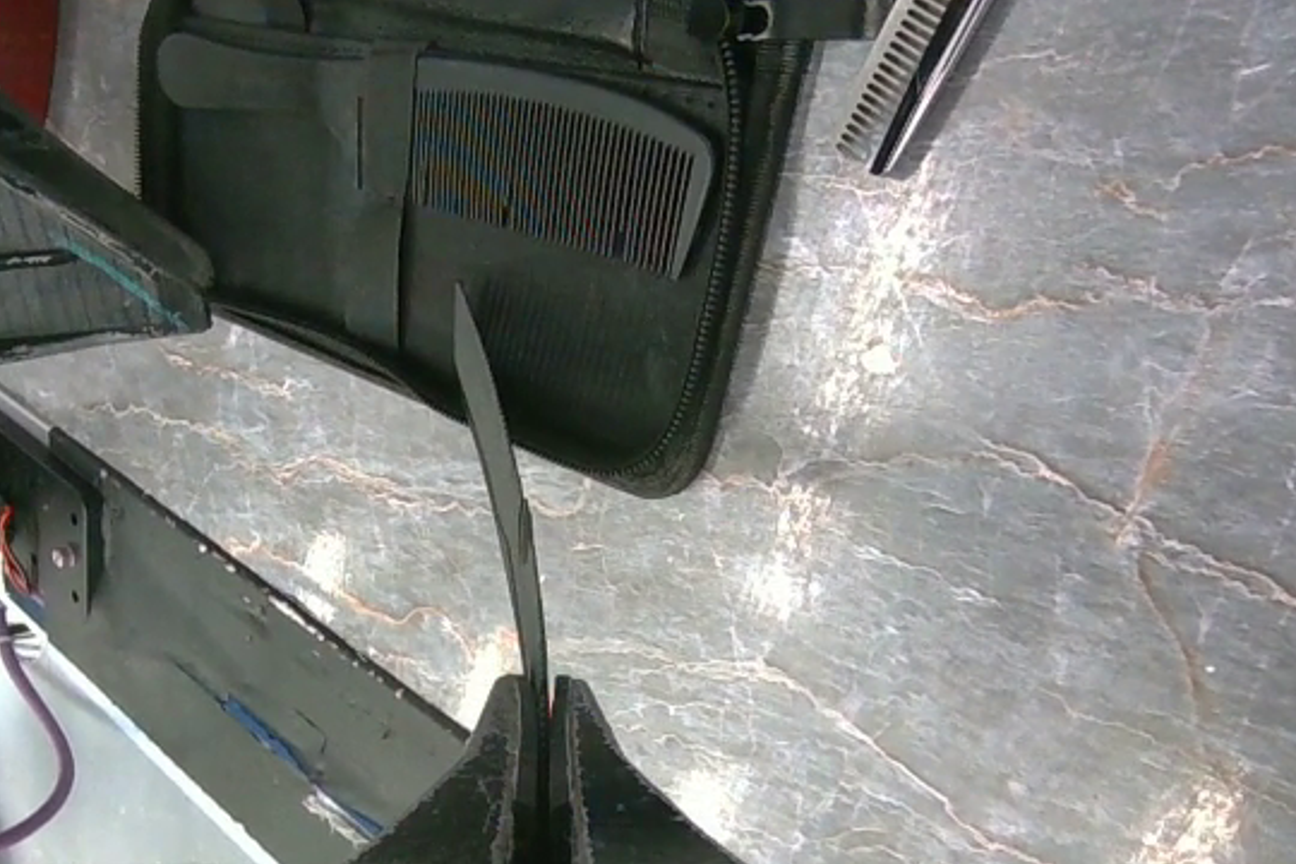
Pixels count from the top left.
the black comb at (548, 157) real width	34 mm
the black comb at (548, 157) range from camera	215 mm
